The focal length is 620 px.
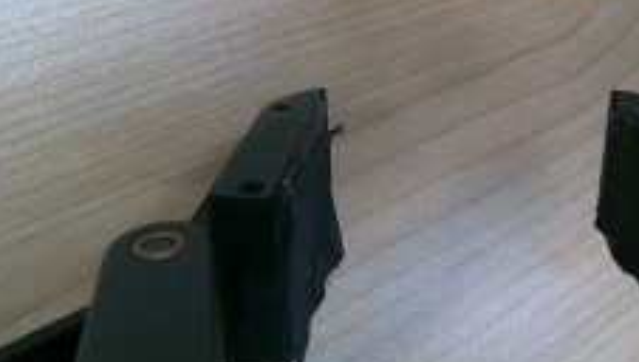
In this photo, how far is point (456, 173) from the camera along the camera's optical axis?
134 millimetres

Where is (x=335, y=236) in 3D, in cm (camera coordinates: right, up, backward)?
(0.3, -0.9, -10.2)

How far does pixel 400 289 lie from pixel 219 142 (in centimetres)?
4.9

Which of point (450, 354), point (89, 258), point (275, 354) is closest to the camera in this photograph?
point (275, 354)

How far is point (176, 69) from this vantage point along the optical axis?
0.376 ft

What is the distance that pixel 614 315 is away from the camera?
0.153 meters

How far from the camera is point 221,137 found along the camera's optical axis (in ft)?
0.388

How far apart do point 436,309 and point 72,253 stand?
0.241 feet

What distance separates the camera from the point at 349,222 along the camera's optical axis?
128mm

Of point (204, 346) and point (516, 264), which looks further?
point (516, 264)

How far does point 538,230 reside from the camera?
143 millimetres

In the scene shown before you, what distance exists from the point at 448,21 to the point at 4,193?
0.090 meters

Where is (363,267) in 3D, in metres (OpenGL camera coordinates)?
(0.010, -0.018, -0.130)

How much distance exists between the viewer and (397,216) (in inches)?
5.16

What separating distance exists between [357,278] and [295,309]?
49 mm

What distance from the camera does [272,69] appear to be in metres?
0.120

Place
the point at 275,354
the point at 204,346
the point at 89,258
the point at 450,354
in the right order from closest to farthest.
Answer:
the point at 204,346 → the point at 275,354 → the point at 89,258 → the point at 450,354

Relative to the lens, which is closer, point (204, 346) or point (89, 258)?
point (204, 346)

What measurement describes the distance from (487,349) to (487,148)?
4.6 centimetres

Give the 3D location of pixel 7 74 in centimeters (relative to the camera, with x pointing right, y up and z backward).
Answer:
(-5.0, 1.8, -10.7)

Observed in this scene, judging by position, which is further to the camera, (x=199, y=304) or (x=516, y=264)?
(x=516, y=264)

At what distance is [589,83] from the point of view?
0.472 ft
